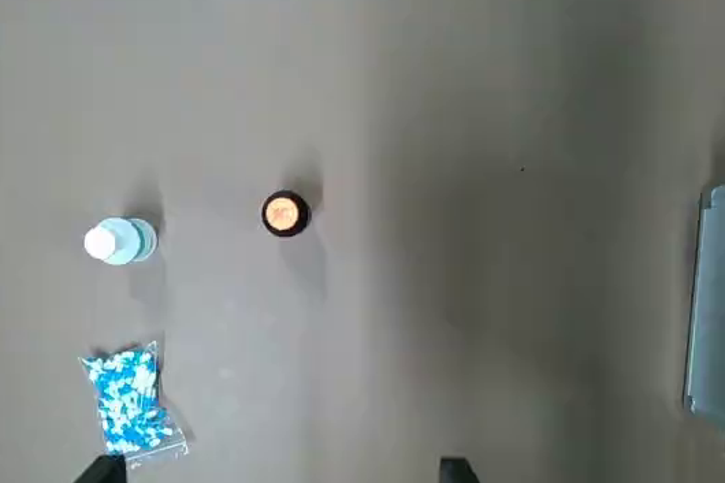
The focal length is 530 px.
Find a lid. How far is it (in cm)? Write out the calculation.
Pixel: (716, 316)
Edge pixels: (716, 186), (716, 426)
Size in pixels = 426 − 186 = 240 px
True size ≈ 24.5 cm
Distance from the camera = focal length × true size ÷ size in pixels = 530 × 24.5 ÷ 240 = 54.1 cm
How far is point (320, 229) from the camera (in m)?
0.574
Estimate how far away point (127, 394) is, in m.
0.593
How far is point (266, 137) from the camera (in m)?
0.564
